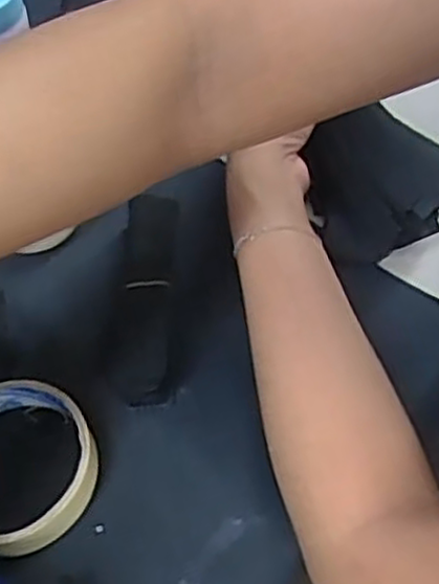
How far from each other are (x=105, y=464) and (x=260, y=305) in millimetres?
118

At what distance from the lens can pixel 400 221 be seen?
44.0 cm

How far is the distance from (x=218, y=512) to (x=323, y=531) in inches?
3.15

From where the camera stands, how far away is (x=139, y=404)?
1.383 ft

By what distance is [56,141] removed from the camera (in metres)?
0.254

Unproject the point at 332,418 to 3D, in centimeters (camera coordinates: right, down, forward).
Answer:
(5.2, 5.7, 35.8)

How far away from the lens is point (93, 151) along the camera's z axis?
266 millimetres

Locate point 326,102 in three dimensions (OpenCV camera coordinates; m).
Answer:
(0.041, -0.072, 0.284)

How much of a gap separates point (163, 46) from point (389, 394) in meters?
0.198

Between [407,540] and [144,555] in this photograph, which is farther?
[144,555]

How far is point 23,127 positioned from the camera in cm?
24.7

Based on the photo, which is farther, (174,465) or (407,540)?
(174,465)

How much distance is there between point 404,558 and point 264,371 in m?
0.116

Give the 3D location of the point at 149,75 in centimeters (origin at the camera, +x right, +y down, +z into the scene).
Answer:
(-2.5, -7.8, 26.8)

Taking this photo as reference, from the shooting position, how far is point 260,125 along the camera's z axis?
0.294 metres

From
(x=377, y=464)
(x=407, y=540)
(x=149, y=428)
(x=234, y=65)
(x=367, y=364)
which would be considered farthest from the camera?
(x=149, y=428)

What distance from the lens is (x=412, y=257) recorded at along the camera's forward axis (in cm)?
47.9

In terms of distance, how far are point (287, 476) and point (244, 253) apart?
11.9cm

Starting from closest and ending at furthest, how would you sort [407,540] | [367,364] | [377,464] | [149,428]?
[407,540] < [377,464] < [367,364] < [149,428]

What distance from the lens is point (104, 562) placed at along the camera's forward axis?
1.299 feet

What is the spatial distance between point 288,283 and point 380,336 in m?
0.086

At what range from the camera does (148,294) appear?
431 mm

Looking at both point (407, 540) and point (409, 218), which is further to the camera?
point (409, 218)
